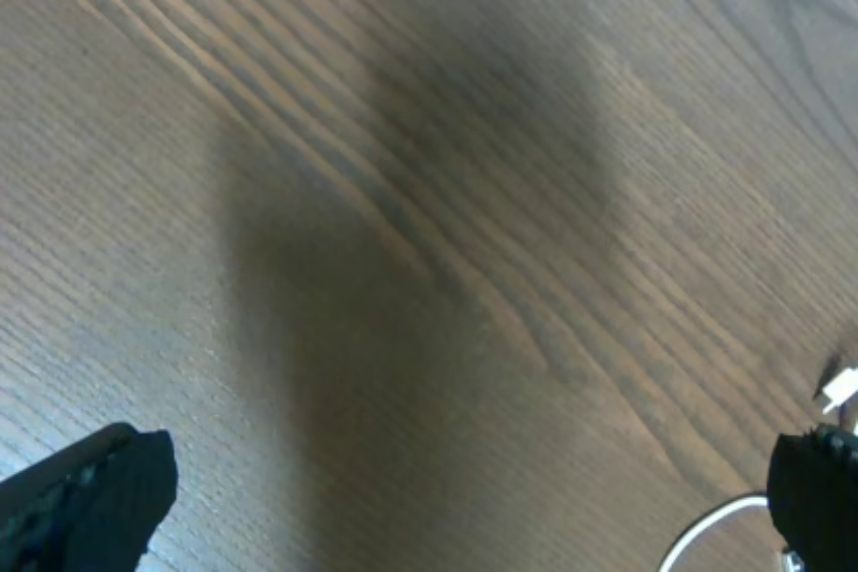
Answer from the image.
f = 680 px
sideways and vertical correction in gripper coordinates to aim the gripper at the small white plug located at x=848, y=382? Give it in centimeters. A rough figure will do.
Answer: Right 18 centimetres, then down 14 centimetres
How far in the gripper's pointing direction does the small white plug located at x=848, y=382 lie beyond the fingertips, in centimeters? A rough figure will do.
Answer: About 19 centimetres
